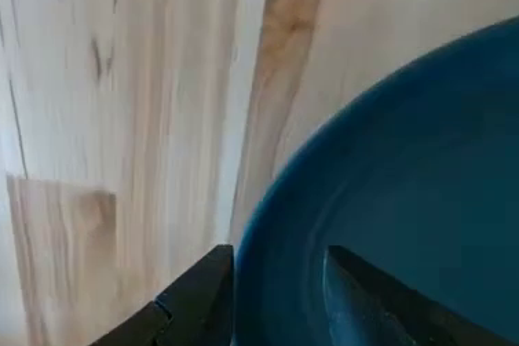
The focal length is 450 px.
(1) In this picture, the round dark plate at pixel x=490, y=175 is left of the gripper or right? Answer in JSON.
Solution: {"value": "right"}
